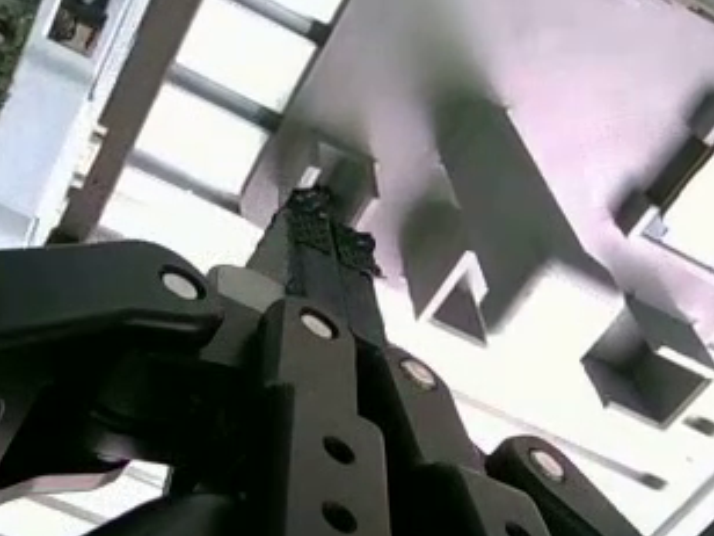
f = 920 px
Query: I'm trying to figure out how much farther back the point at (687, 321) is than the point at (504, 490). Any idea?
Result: 32.7cm
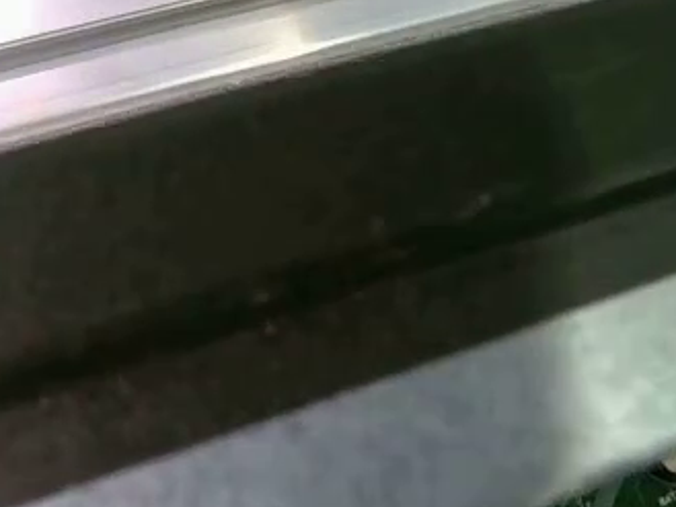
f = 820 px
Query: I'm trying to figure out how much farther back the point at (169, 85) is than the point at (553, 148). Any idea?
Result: 18.1cm
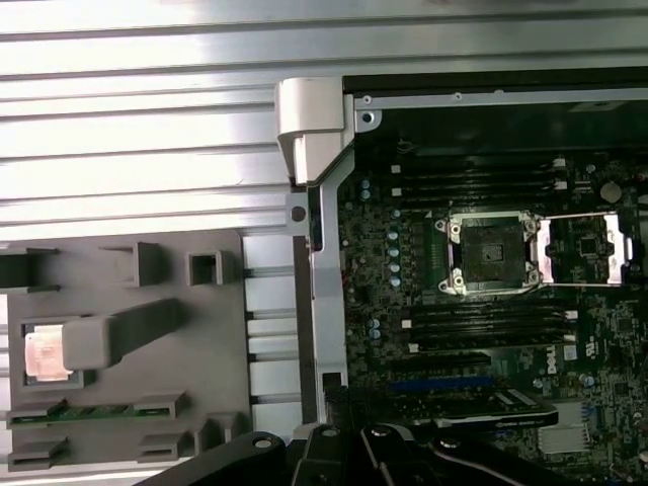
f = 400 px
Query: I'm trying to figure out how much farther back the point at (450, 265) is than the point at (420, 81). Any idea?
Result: 14.7cm
